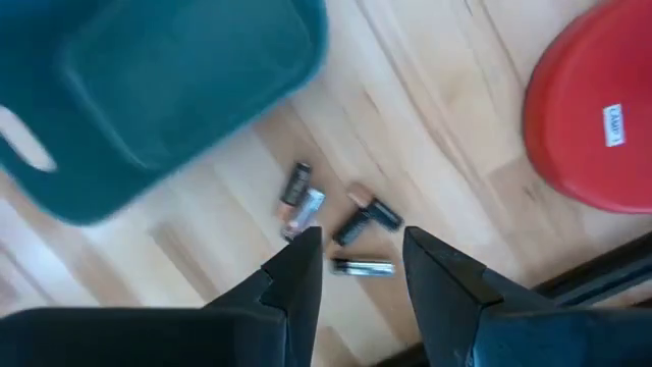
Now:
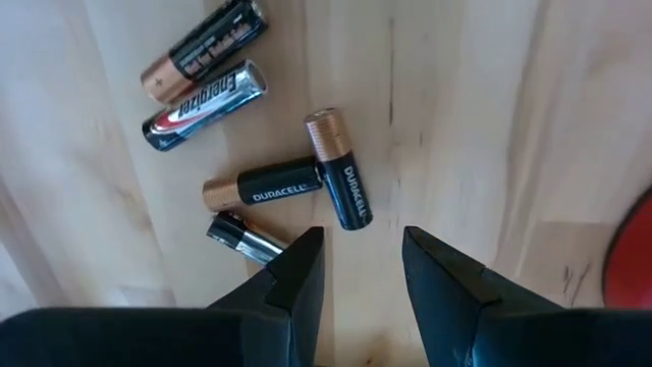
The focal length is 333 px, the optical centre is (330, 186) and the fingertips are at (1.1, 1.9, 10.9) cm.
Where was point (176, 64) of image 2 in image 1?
[285, 202]
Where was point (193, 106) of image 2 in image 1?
[297, 215]
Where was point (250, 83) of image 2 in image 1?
[318, 193]
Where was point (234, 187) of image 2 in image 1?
[333, 241]
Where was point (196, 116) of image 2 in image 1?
[301, 219]
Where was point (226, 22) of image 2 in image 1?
[296, 175]
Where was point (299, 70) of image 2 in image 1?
[333, 177]
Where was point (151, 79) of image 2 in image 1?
[277, 212]
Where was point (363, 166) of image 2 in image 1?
[384, 200]
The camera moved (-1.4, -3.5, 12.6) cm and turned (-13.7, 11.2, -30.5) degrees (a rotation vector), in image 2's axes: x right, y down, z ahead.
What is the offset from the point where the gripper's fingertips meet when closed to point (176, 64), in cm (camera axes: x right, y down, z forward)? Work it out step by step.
In image 1: (285, 202)
Lens distortion: small
Without the rotation = (285, 202) rotated by (13.7, -11.2, 30.5) degrees = (236, 79)
Disparity in x = 236 - 176 = 60 px
Pixels from centre = 236 - 330 = -94 px
Depth = (focal length * move right - pixels from centre * move ahead) / disparity = (333 * (-1.4) - (-94) * 12.6) / 60 = (-466.2 - (-1184.4)) / 60 = 718.2 / 60 = 12.0 cm
Right of the camera = (x - centre x) * depth / focal length = (176 - 330) * 12.0 / 333 = -5.5 cm
Down from the camera = (y - centre y) * depth / focal length = (64 - 186) * 12.0 / 333 = -4.4 cm
Offset = (right, down, depth) - fingertips = (-5.5, -4.4, 12.0) - (1.1, 1.9, 10.9) = (-6.6, -6.3, 1.1) cm
If I closed now, would that point be between the fingertips? no
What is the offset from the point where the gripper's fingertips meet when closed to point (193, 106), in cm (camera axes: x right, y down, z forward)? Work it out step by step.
In image 1: (297, 215)
Lens distortion: too large to triangulate
Depth ≈ 11.7 cm
Right of the camera = (x - centre x) * depth / focal length = (193 - 330) * 11.7 / 333 = -4.8 cm
Down from the camera = (y - centre y) * depth / focal length = (106 - 186) * 11.7 / 333 = -2.8 cm
Offset = (right, down, depth) - fingertips = (-4.8, -2.8, 11.7) - (1.1, 1.9, 10.9) = (-5.9, -4.7, 0.8) cm
If I closed now, would that point be between the fingertips? no
